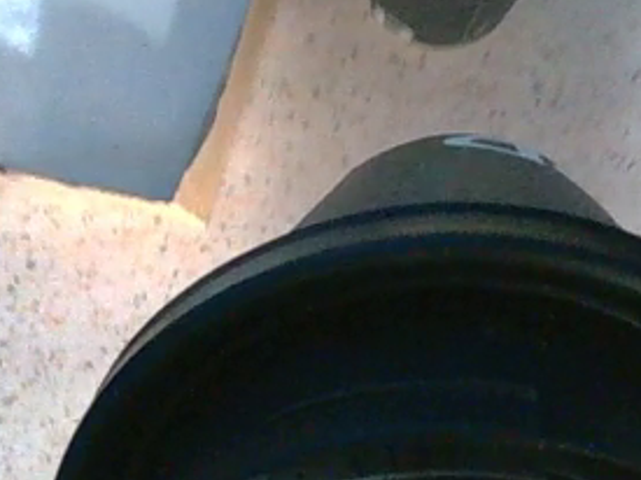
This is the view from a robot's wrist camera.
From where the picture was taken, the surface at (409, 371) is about 75 mm away.
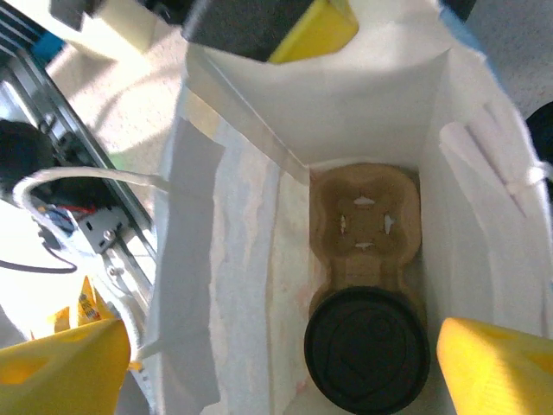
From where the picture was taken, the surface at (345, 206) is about 363 mm away.
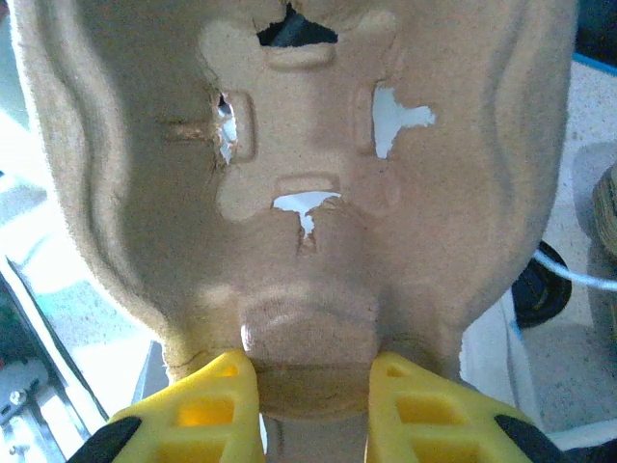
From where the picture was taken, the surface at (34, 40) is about 68 mm away.
